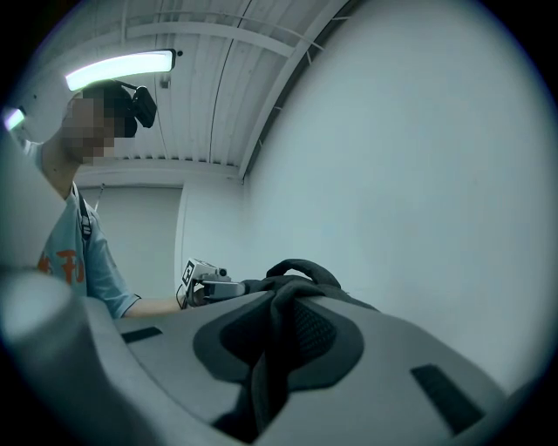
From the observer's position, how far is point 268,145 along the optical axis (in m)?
1.490

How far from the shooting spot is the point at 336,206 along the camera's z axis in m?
0.603

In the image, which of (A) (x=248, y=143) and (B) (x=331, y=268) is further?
(A) (x=248, y=143)

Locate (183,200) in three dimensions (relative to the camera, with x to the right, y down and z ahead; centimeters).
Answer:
(-143.8, -34.9, 168.8)

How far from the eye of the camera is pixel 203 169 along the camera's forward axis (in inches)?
74.36

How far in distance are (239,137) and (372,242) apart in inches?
79.21

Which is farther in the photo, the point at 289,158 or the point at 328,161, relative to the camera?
the point at 289,158

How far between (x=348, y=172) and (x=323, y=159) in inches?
8.09

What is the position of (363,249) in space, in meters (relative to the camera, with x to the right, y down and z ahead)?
(0.327, 0.100, 0.465)

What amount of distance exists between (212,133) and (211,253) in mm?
1661

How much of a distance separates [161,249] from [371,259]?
226.4 centimetres

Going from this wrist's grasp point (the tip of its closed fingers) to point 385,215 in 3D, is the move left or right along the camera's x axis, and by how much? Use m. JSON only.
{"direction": "right", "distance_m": 0.382}

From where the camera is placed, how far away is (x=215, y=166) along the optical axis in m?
2.005

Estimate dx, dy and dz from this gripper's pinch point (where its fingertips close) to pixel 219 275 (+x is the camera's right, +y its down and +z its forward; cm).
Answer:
(-13.5, 6.8, 17.4)

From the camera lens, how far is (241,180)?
2.228m

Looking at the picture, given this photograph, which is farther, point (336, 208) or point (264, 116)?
point (264, 116)

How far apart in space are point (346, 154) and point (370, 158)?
13.4 cm

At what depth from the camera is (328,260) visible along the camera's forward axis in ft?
2.031

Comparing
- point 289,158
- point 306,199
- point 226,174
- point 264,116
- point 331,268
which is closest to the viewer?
point 331,268

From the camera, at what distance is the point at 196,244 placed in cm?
162.2

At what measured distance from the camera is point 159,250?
56.62 inches

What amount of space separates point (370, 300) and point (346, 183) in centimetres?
50.6

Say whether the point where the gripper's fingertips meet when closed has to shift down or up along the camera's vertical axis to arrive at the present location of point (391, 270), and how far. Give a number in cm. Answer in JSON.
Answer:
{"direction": "down", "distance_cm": 10.6}

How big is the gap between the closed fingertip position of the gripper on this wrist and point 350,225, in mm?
525

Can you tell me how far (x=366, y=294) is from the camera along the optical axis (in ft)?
1.393

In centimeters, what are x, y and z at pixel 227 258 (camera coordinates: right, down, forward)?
(-73.9, 48.4, 176.2)

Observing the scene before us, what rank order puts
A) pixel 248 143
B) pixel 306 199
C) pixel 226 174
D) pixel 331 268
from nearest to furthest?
pixel 331 268 → pixel 306 199 → pixel 248 143 → pixel 226 174
